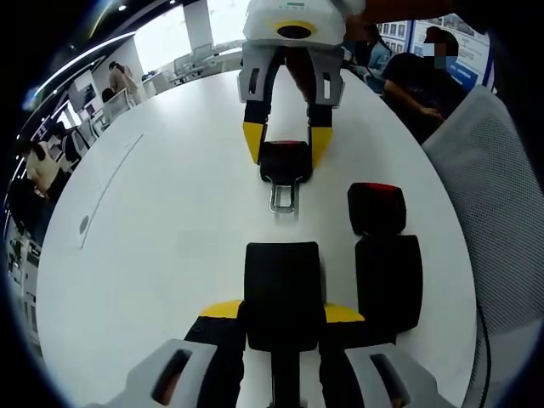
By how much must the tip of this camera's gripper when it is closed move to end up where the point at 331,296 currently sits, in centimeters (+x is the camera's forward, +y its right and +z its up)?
(1.5, 3.8, -0.5)

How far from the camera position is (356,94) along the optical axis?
1.075ft

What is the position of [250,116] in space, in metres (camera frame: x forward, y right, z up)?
(0.164, -0.030, 0.104)

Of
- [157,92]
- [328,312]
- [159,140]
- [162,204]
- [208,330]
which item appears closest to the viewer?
[208,330]

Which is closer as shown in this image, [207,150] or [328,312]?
[328,312]

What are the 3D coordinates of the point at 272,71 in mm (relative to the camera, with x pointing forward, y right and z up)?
(141, -8, 149)

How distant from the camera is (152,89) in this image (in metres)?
2.168

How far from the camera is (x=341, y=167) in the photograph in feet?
0.653

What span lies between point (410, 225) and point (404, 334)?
0.366 feet

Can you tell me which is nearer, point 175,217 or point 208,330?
point 208,330

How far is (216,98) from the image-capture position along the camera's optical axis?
1.113 feet

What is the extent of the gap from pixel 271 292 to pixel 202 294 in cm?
7.0

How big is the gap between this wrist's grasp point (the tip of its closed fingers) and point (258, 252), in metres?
0.039

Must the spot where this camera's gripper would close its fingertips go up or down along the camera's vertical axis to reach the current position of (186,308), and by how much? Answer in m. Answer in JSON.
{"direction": "down", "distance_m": 0.021}

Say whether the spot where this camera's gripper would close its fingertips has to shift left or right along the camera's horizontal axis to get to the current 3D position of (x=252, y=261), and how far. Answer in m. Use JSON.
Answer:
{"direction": "left", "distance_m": 0.022}

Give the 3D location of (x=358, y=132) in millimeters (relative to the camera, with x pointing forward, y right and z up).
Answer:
(238, 121, 131)

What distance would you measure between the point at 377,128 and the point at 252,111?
21.6cm

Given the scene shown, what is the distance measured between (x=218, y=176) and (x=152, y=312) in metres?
0.166

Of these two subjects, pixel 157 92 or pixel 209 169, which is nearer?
pixel 209 169

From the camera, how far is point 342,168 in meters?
0.198

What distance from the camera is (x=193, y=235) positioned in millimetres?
163

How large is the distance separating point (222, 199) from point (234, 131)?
0.130 meters

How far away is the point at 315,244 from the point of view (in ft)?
0.396

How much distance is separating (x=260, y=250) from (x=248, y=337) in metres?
0.059

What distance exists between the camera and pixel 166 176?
20.9 centimetres

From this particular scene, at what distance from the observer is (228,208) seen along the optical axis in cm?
17.6

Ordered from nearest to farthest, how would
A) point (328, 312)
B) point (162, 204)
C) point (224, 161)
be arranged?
point (328, 312) < point (162, 204) < point (224, 161)
